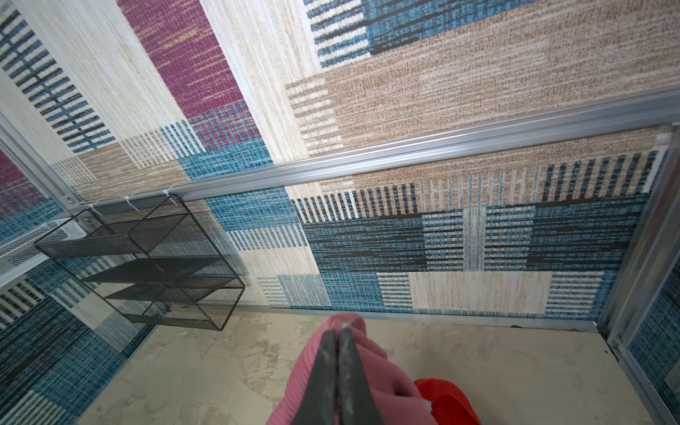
### Determine whether the surface at x=475, y=123 or the surface at x=232, y=92 is closer to the camera.
the surface at x=475, y=123

### Who's closer to the camera, the surface at x=327, y=85 or the surface at x=298, y=302?
the surface at x=327, y=85

### Depth reading at the surface at x=547, y=378?
roughly 40.0 cm

### Depth to the surface at x=329, y=157, please.
roughly 39.5 cm

